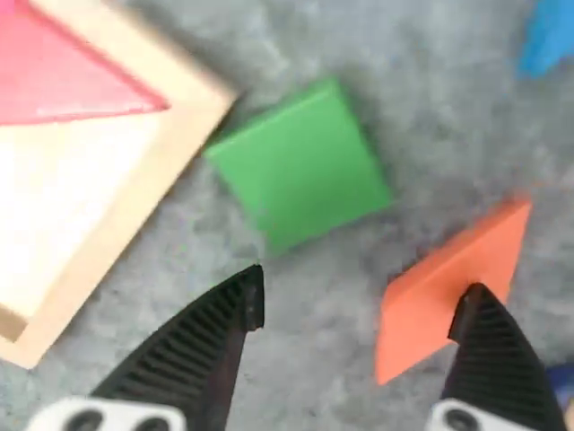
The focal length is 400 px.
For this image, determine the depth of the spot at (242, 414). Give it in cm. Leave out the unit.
16.0
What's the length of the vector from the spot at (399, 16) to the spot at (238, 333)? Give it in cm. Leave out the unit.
8.6
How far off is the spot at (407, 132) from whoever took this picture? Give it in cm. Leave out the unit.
10.4
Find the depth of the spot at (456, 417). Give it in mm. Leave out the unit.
73
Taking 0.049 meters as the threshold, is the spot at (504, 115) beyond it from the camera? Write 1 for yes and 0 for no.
1
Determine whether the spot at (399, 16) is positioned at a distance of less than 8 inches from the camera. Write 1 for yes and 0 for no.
1
